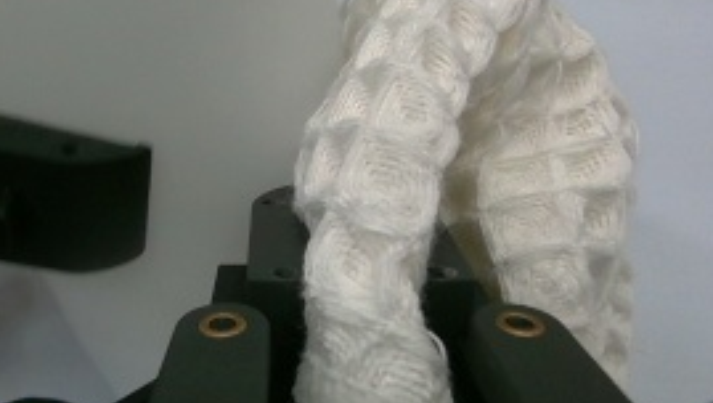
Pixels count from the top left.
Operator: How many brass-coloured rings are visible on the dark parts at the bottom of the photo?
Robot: Two brass-coloured rings.
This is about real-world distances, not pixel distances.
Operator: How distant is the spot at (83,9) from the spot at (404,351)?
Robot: 7.8 cm.
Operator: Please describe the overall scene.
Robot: A white, waffle-textured fabric item rises in a folded loop in front of a plain, pale background. Dark gripper parts are visible at the bottom of the view, with the fabric passing between them. Another dark object with a rounded lower edge extends into view from the left.
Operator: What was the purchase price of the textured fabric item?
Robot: The price of the fabric item cannot be determined from this photo.
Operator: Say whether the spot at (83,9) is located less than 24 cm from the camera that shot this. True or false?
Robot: True.
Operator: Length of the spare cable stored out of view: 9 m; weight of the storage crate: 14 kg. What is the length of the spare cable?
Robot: The spare cable is stated to be 9 m long.
